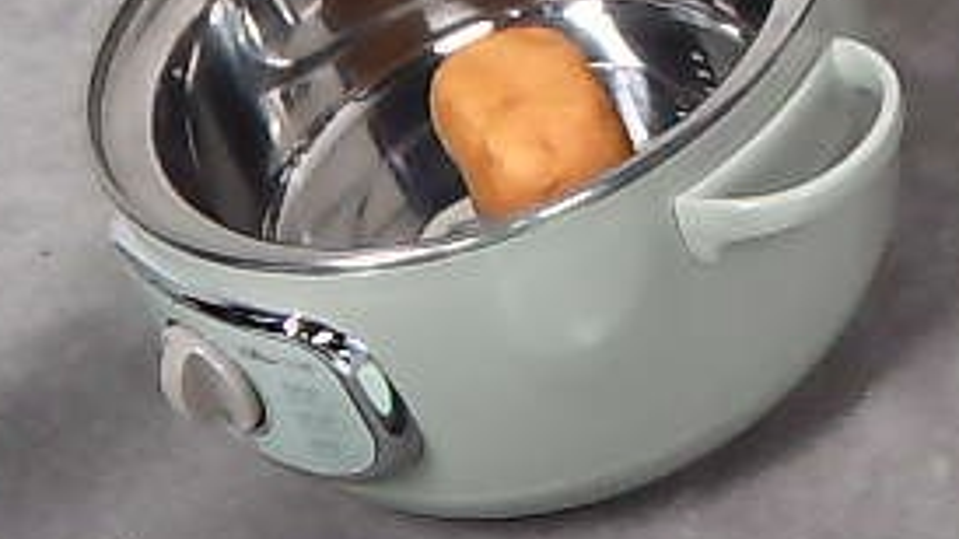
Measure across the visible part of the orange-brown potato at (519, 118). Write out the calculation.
Actual size: about 5.3 cm
Opposite edges: (449, 154), (596, 80)
Apparent size = sqrt((596 - 449)^2 + (154 - 80)^2) = 165 px
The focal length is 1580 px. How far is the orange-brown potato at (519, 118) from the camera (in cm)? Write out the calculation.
Depth = focal length * actual size / apparent size = 1580 * 5.3 / 165 = 50.8 cm
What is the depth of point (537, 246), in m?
0.406
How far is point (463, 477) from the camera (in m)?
0.464
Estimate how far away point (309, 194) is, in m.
0.531
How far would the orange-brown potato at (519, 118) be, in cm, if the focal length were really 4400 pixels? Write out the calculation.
Depth = focal length * actual size / apparent size = 4400 * 5.3 / 165 = 141.3 cm
